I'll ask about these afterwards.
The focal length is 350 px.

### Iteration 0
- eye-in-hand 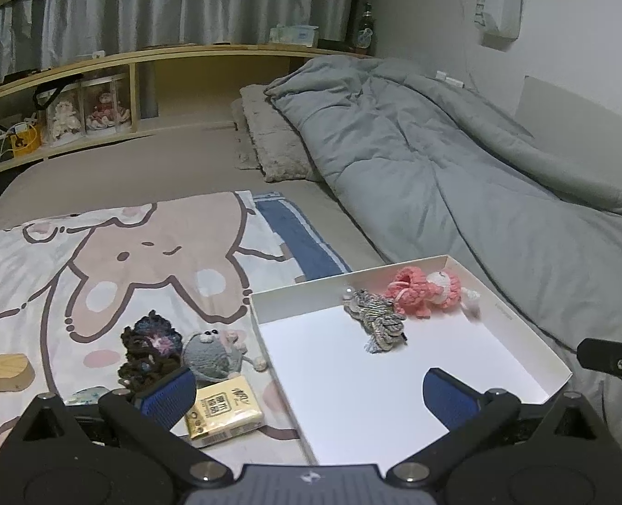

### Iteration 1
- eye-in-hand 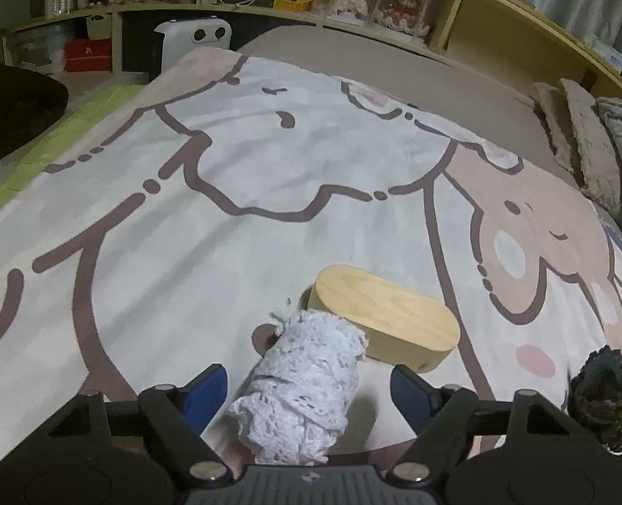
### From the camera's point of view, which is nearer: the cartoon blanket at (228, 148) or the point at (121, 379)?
the point at (121, 379)

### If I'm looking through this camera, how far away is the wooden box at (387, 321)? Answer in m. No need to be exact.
0.18 m

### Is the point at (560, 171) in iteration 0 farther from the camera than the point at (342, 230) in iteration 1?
yes

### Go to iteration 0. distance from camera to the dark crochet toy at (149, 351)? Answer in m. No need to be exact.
0.31 m

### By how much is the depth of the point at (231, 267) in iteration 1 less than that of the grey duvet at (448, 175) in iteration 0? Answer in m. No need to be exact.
0.40 m

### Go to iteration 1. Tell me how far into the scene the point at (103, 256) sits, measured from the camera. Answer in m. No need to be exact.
0.17 m

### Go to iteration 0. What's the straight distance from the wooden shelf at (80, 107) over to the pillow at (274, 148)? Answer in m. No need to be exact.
0.77 m

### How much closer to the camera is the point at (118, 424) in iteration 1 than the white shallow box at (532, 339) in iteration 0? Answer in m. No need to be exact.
0.29 m

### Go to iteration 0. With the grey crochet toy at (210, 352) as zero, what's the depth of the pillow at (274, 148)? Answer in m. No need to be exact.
0.52 m

